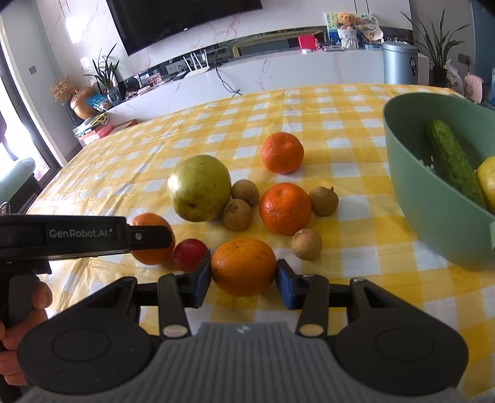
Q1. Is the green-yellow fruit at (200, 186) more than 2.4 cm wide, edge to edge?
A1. yes

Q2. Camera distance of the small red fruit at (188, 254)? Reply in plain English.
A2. From where the picture was taken, the small red fruit at (188, 254) is about 18.5 cm away.

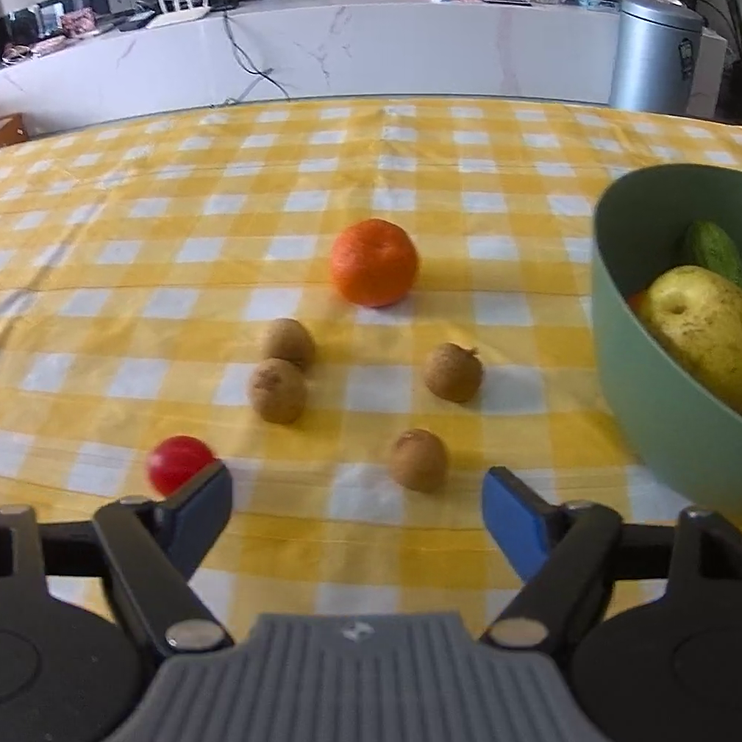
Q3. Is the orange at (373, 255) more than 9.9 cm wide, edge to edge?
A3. no

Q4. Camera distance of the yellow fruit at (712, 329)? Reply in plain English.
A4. From where the picture was taken, the yellow fruit at (712, 329) is about 16.1 cm away.

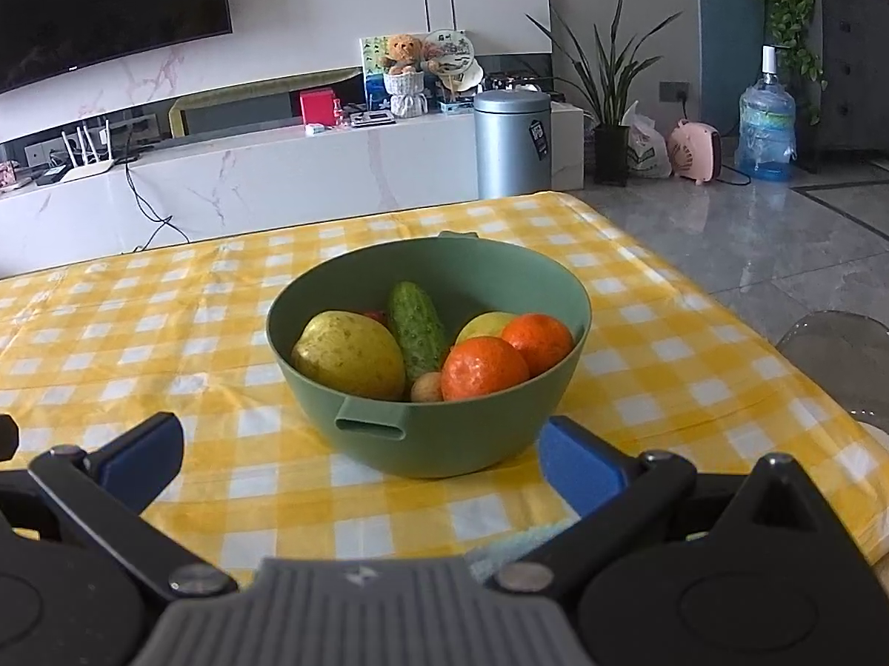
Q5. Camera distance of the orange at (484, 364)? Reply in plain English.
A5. From where the picture was taken, the orange at (484, 364) is about 26.8 cm away.

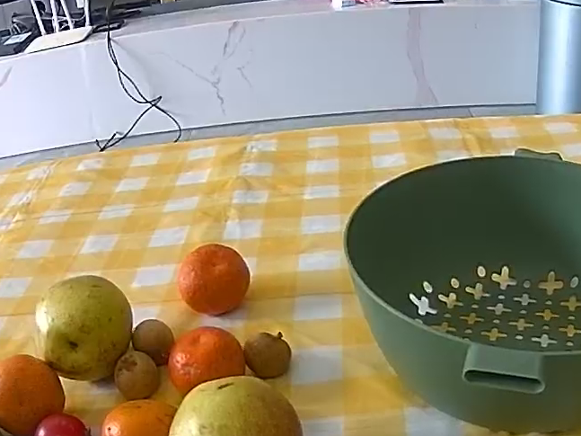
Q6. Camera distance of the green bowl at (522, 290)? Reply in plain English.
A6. From where the picture was taken, the green bowl at (522, 290) is about 45.1 cm away.

